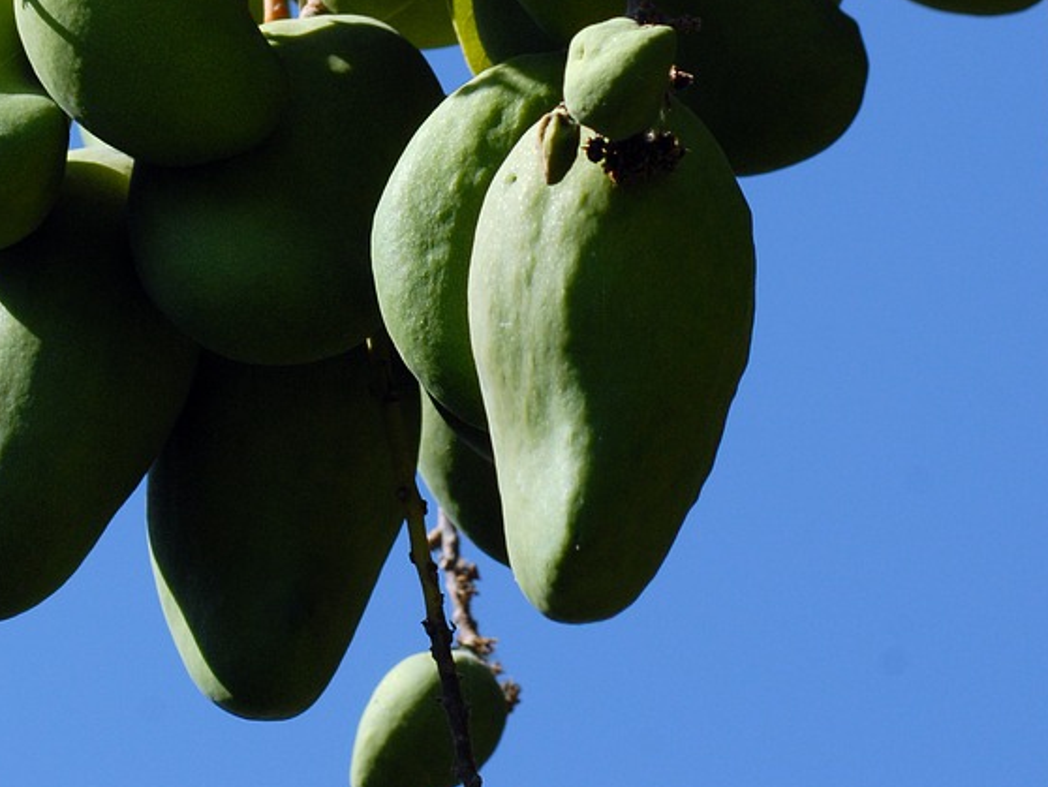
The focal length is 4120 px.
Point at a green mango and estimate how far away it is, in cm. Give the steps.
Pixel: (605, 352)
Opposite edges: (583, 617), (673, 108)
Apparent size = √((673 − 583)² + (617 − 108)²) = 517 px
True size ≈ 10.0 cm
Depth = focal length × true size / apparent size = 4120 × 10.0 / 517 = 79.7 cm
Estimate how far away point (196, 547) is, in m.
0.920
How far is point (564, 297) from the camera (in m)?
0.790
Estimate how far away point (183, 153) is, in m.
0.887
